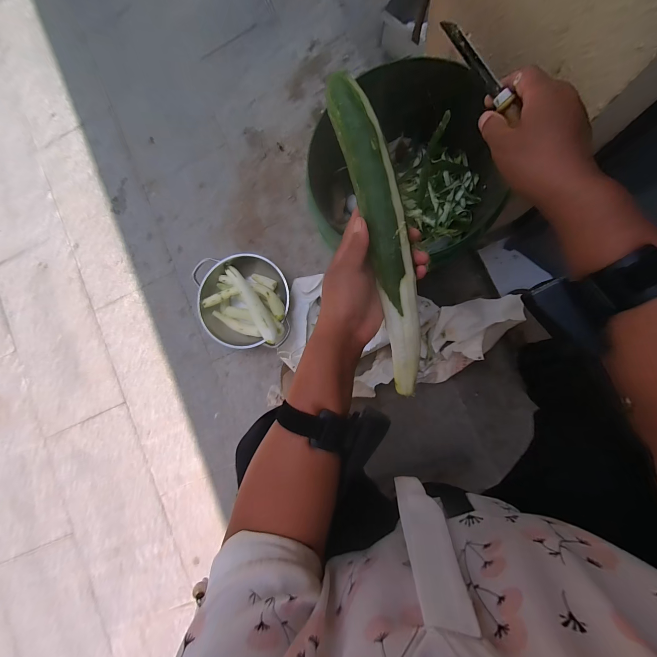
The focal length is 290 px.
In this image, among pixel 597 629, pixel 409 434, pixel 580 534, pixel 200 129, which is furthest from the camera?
pixel 200 129

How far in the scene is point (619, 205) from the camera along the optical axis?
0.222 metres

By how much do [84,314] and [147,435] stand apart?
42.2 centimetres

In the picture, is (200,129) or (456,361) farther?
(200,129)

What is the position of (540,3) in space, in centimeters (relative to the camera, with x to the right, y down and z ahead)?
(24.2, -37.1, 33.0)

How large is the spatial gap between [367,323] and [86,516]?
1098 mm

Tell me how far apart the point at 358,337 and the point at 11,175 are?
1.311 meters

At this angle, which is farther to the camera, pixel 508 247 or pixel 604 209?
pixel 508 247

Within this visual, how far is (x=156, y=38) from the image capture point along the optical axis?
86.0 cm

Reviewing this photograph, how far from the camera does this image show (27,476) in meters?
0.891

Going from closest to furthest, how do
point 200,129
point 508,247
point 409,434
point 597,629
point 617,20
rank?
1. point 597,629
2. point 617,20
3. point 508,247
4. point 409,434
5. point 200,129

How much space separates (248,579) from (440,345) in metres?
0.599

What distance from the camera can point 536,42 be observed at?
0.351 metres

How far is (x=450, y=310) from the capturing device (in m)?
0.659

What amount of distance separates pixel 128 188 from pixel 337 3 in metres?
0.784

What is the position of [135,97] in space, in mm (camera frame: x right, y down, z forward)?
(-583, -695, 870)

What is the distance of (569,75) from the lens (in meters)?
0.333

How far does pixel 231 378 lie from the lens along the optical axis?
0.813m

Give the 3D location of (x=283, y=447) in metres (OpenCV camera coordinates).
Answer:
(-0.043, 0.115, 0.277)

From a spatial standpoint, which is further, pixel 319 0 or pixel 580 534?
pixel 319 0

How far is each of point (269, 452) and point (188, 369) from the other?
2.092 ft

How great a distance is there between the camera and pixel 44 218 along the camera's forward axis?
91.0cm

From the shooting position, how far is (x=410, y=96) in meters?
0.490
